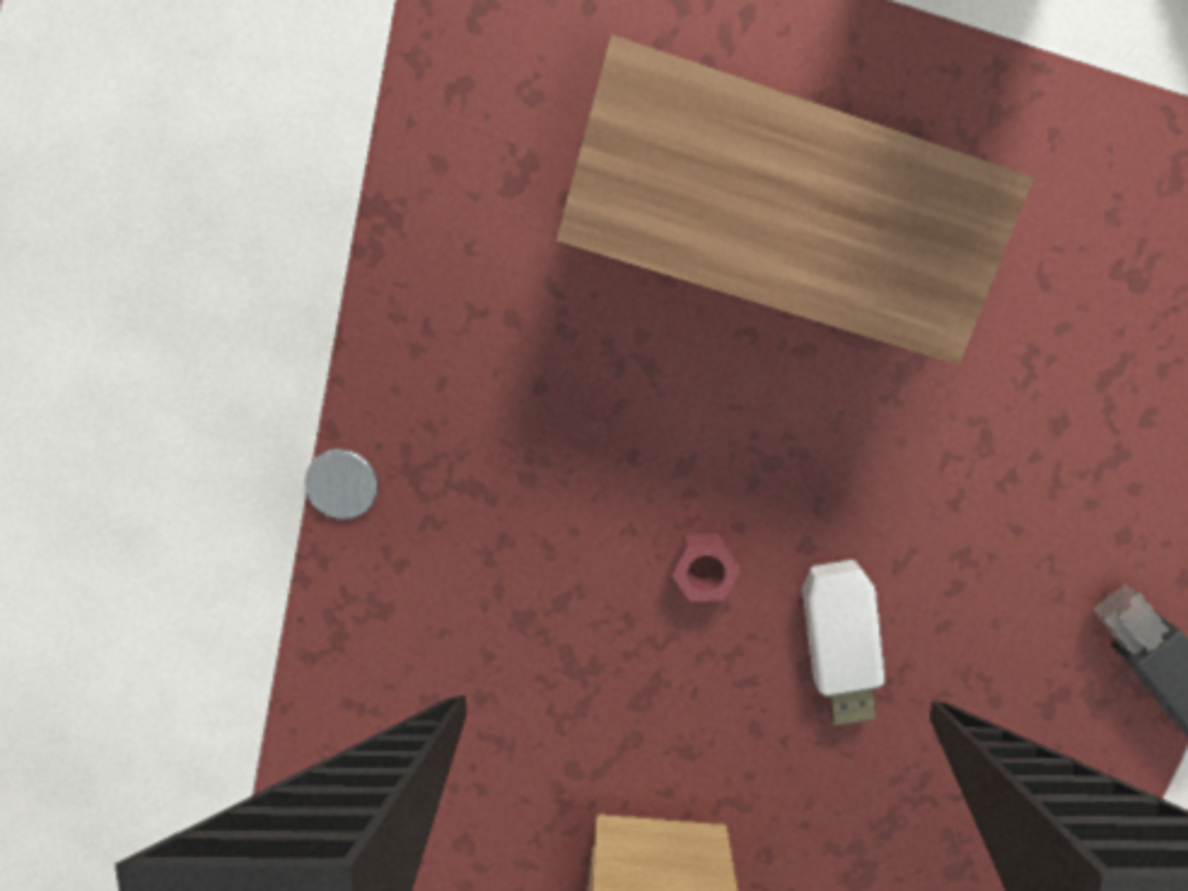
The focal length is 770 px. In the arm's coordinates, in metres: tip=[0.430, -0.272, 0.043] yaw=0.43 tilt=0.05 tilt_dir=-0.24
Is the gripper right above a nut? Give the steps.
Nut: at (703, 585)
Spot straight below the gripper: (680, 588)
Offset right in the picture ≈ 0.006 m
Offset up in the picture ≈ 0.003 m
Picture right, in the arm's axes = (cos(yaw), sin(yaw)) = (cos(0.43), sin(0.43)) = (0.909, 0.417)
Picture up, in the arm's axes = (-sin(yaw), cos(yaw)) = (-0.417, 0.909)
Move = offset right × picture right + offset up × picture up = 0.006 × (0.909, 0.417) + 0.003 × (-0.417, 0.909) = (0.004, 0.005) m
New position = tip + move = (0.430, -0.272) + (0.004, 0.005) = (0.434, -0.267) m
Length of the move = √(0.004² + 0.005²) = 0.006 m
Lined up (within 0.02 m)? 0.006 < 0.02, so yes
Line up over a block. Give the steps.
Block: at (662, 877)
Spot straight below the gripper: (680, 588)
Offset right in the picture ≈ -0.005 m
Offset up in the picture ≈ -0.077 m
Picture right, in the arm's axes = (cos(yaw), sin(yaw)) = (cos(0.43), sin(0.43)) = (0.909, 0.417)
Picture up, in the arm's axes = (-sin(yaw), cos(yaw)) = (-0.417, 0.909)
Move = offset right × picture right + offset up × picture up = -0.005 × (0.909, 0.417) + (-0.077) × (-0.417, 0.909) = (0.028, -0.072) m
New position = tip + move = (0.430, -0.272) + (0.028, -0.072) = (0.458, -0.344) m
Length of the move = √(0.028² + (-0.072)²) = 0.077 m
Lined up before moving (within 0.02 m)? 0.077 ≥ 0.02, so no
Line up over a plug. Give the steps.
Plug: at (843, 638)
Spot straight below the gripper: (680, 588)
Offset right in the picture ≈ 0.044 m
Offset up in the picture ≈ -0.010 m
Picture right, in the arm's axes = (cos(yaw), sin(yaw)) = (cos(0.43), sin(0.43)) = (0.909, 0.417)
Picture up, in the arm's axes = (-sin(yaw), cos(yaw)) = (-0.417, 0.909)
Move = offset right × picture right + offset up × picture up = 0.044 × (0.909, 0.417) + (-0.010) × (-0.417, 0.909) = (0.044, 0.009) m
New position = tip + move = (0.430, -0.272) + (0.044, 0.009) = (0.474, -0.263) m
Length of the move = √(0.044² + 0.009²) = 0.045 m
Lined up before moving (within 0.02 m)? 0.045 ≥ 0.02, so no
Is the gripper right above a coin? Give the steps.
Coin: at (341, 484)
Spot straight below the gripper: (680, 588)
Offset right in the picture ≈ -0.091 m
Offset up in the picture ≈ 0.031 m
Picture right, in the arm's axes = (cos(yaw), sin(yaw)) = (cos(0.43), sin(0.43)) = (0.909, 0.417)
Picture up, in the arm's axes = (-sin(yaw), cos(yaw)) = (-0.417, 0.909)
Move = offset right × picture right + offset up × picture up = -0.091 × (0.909, 0.417) + 0.031 × (-0.417, 0.909) = (-0.096, -0.010) m
New position = tip + move = (0.430, -0.272) + (-0.096, -0.010) = (0.334, -0.282) m
Length of the move = √((-0.096)² + (-0.010)²) = 0.097 m
Lined up (within 0.02 m)? 0.097 ≥ 0.02, so no
